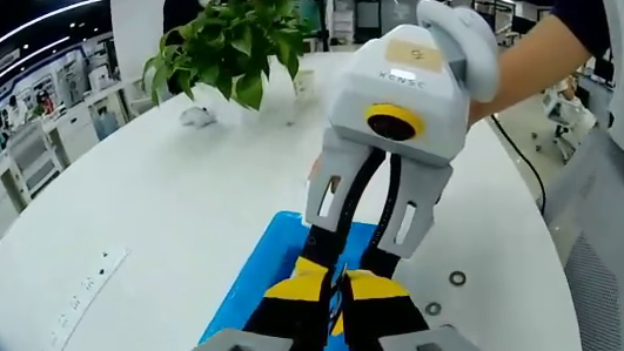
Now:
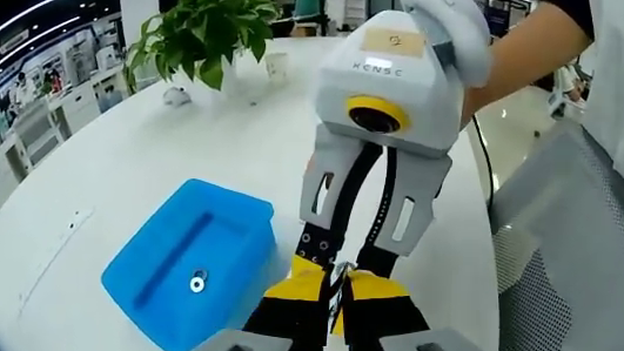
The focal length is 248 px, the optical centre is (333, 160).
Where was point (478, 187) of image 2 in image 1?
[522, 188]
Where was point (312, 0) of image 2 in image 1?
[312, 15]
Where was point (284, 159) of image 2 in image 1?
hidden
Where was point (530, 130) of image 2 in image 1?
[527, 132]
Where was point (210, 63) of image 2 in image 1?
[250, 80]
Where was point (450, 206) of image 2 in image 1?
[513, 209]
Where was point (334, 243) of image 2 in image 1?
moved
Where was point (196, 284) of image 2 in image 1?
hidden
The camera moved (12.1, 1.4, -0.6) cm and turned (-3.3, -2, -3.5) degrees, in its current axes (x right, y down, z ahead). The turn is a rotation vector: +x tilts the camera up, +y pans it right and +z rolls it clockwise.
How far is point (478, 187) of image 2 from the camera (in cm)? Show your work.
Match in image 1: (522, 188)
Lens distortion: too large to triangulate
Depth ≈ 32.0 cm
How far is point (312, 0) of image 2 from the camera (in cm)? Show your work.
Match in image 1: (312, 15)
Lens distortion: too large to triangulate
Depth ≈ 146.9 cm
